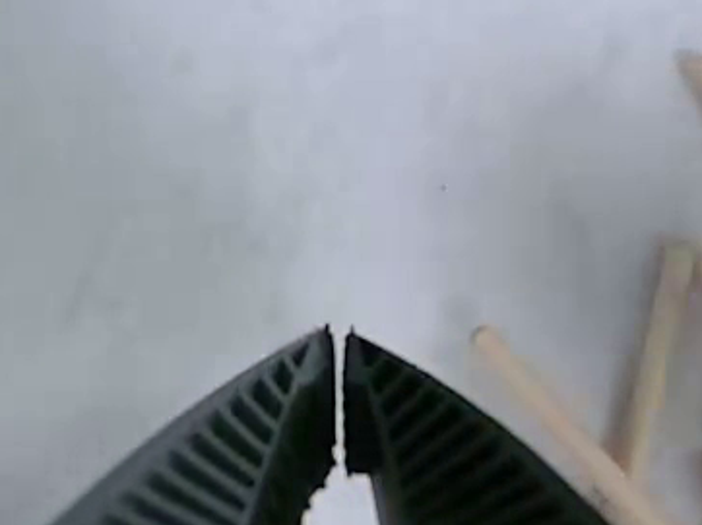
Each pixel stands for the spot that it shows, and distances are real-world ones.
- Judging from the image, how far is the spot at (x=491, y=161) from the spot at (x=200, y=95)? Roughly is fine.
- roughly 5 cm
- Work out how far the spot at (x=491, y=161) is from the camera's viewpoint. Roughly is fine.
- 16 cm from the camera.
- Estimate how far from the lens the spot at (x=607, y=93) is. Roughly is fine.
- Around 16 cm.
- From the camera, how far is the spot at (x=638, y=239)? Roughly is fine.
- Roughly 16 cm from the viewpoint.
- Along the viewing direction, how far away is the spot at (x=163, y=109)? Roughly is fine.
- Roughly 16 cm from the viewpoint.
